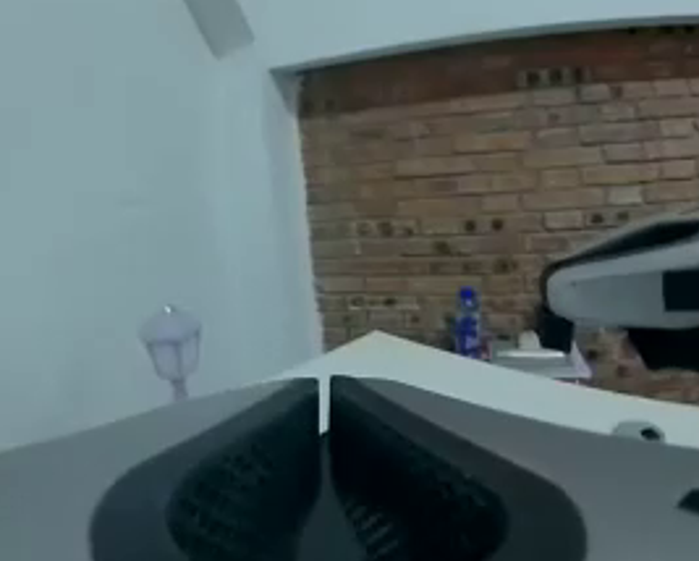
The camera's distance to point (119,399) comes out to 3 feet.
Measured from the camera, point (404,310) is 5 feet away.
The segment joining point (357,216) and point (239,108) has a length of 2 feet.
